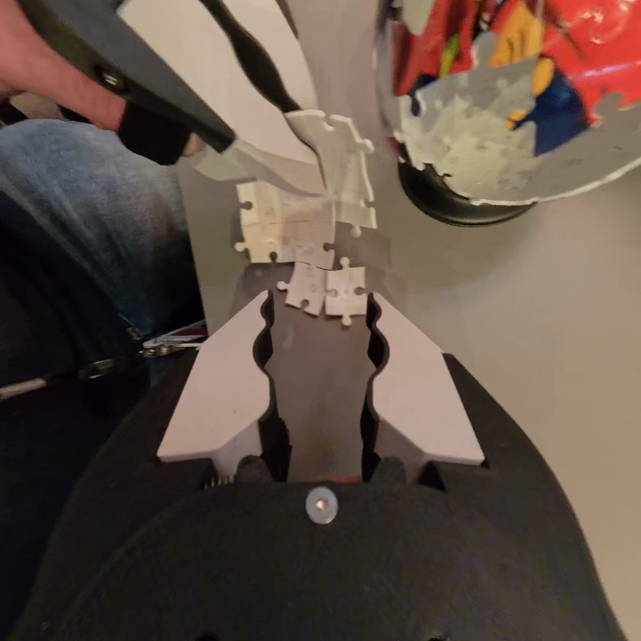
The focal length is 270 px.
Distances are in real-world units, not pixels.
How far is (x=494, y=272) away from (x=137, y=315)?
11.87 inches

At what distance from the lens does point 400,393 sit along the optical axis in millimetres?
77

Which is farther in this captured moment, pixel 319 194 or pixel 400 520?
pixel 319 194

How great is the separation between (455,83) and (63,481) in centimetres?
24.8

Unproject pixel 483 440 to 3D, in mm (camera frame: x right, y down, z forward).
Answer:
(40, 29, 65)

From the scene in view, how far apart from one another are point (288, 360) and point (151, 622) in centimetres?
13.4

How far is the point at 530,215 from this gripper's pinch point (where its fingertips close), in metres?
0.134

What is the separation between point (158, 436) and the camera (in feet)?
0.213

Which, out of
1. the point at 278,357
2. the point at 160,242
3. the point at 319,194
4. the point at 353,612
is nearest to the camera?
the point at 353,612

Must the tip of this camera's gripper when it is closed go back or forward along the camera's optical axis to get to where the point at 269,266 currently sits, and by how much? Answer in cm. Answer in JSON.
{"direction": "forward", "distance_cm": 3.2}

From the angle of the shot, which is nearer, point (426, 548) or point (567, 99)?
point (426, 548)

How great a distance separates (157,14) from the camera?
0.083 m

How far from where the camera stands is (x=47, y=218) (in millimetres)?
227

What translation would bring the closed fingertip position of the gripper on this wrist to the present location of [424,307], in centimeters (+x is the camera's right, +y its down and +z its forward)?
(6.2, 0.7, 1.0)

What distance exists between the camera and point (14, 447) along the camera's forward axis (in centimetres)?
13.3

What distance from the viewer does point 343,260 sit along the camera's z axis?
6.85 inches

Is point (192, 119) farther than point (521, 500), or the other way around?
point (192, 119)

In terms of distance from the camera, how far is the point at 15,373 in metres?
0.143

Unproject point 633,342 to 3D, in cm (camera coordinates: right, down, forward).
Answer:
(16.3, 1.1, 14.0)

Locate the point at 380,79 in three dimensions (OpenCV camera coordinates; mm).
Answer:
(25, -101, 113)

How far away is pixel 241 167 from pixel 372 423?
0.390ft

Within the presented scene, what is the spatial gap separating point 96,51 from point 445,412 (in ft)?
0.452

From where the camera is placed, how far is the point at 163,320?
0.936 feet

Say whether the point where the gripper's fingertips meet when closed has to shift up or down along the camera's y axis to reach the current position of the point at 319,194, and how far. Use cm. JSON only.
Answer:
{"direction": "up", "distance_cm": 5.3}

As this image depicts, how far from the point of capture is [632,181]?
154mm

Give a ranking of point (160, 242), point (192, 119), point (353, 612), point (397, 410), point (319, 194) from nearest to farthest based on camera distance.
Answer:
point (353, 612)
point (397, 410)
point (192, 119)
point (319, 194)
point (160, 242)

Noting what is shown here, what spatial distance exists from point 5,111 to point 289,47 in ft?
2.352
